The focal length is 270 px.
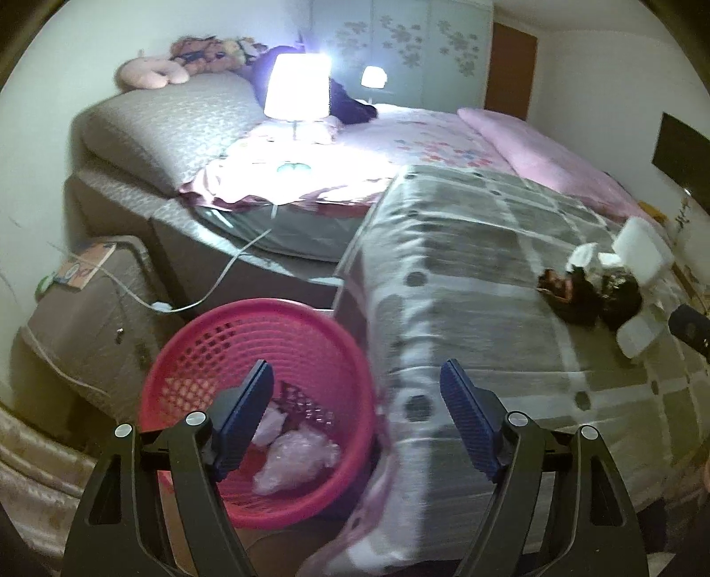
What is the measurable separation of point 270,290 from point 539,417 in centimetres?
69.5

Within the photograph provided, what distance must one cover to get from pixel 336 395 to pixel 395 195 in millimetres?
239

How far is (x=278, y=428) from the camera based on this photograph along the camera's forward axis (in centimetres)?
29.6

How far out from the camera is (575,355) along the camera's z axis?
0.157 meters

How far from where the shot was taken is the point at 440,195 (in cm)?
30.1

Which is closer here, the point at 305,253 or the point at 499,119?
the point at 305,253

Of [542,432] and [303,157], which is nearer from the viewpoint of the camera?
[542,432]

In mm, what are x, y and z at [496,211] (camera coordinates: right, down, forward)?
(171, -102, 291)

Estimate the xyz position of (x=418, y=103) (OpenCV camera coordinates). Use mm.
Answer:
(781, -2403, 2754)

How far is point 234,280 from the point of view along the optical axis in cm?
71.2

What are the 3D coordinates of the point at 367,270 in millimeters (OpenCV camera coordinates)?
(11, -24, 259)

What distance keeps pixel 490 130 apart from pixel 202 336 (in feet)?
4.971

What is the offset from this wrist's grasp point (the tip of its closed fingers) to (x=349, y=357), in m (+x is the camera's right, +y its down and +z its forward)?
(-0.004, 0.016, 0.093)

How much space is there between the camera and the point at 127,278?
0.560m

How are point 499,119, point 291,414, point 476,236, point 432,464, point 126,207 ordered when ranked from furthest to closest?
1. point 499,119
2. point 126,207
3. point 291,414
4. point 476,236
5. point 432,464

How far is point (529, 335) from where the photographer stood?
0.169 m

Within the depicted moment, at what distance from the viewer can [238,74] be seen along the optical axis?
1062 mm

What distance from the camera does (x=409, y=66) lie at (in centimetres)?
242.4

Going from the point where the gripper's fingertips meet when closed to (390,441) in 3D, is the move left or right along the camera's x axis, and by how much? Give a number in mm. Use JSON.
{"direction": "right", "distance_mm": 20}

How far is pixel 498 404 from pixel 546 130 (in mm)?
4271

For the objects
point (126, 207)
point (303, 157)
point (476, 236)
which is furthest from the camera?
point (303, 157)

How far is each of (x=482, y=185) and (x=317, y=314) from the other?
29.5 centimetres

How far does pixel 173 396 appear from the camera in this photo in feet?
0.692

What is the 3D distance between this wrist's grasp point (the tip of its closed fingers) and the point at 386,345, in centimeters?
5.6

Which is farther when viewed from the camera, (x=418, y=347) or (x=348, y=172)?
(x=348, y=172)

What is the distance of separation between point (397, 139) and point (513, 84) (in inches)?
128.61

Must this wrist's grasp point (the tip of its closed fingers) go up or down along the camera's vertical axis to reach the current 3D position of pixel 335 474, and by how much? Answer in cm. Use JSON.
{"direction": "down", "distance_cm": 8.7}
